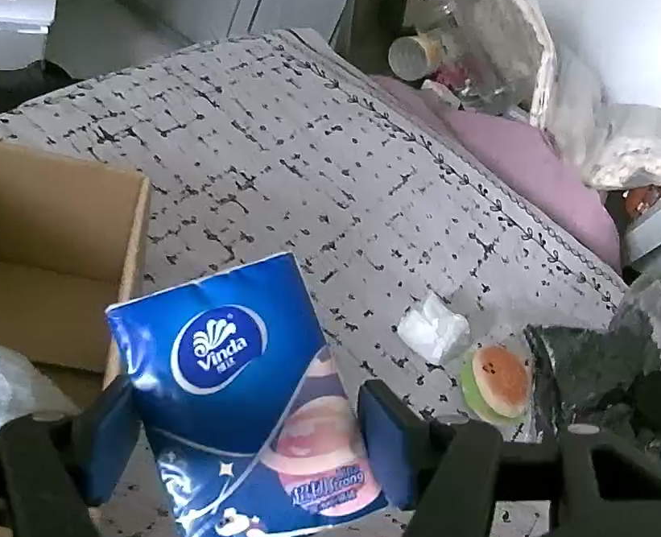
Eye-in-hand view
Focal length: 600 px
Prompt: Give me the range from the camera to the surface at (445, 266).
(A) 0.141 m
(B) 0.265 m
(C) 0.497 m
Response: (C)

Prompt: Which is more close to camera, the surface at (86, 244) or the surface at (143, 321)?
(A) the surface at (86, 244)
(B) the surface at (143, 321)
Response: (B)

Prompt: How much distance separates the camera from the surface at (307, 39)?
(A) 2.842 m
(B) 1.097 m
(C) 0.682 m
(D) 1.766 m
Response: (C)

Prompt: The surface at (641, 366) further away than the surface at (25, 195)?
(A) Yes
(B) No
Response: (B)

